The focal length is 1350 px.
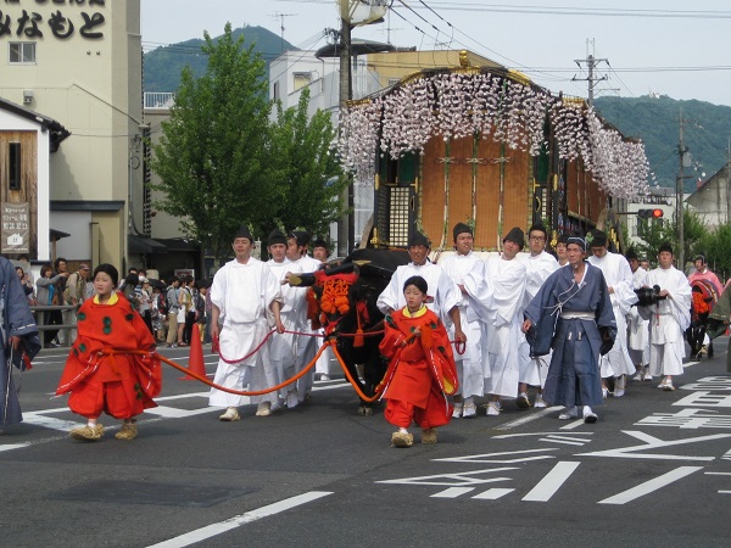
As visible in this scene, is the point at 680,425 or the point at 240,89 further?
the point at 240,89

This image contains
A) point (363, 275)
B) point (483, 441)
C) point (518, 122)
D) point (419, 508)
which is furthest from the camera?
point (518, 122)

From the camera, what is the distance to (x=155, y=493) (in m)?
8.79

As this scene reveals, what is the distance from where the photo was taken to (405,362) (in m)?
11.5

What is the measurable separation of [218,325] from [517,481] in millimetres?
5565

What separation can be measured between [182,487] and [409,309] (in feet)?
11.1

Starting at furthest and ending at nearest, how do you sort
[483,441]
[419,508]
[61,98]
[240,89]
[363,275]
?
[61,98]
[240,89]
[363,275]
[483,441]
[419,508]

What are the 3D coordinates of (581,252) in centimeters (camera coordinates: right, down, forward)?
(217, -21, 1353)

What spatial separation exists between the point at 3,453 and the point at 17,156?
1101 inches

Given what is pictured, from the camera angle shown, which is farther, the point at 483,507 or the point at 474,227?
the point at 474,227

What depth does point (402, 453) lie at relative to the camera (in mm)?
10867

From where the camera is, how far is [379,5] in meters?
28.1

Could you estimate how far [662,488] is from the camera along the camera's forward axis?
8984mm

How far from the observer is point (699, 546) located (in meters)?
7.16

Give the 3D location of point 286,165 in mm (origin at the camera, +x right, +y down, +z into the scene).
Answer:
(-2421, -3360, 41469)

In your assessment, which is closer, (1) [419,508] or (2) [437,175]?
(1) [419,508]

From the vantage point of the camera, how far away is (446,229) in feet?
69.8

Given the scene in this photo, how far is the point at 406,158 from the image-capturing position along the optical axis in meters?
21.5

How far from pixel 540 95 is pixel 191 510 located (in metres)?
13.7

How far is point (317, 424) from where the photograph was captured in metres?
13.1

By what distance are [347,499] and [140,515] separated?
4.44 feet

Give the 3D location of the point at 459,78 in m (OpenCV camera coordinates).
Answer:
(1.43, -2.96, 20.39)

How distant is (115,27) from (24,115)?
7556 mm
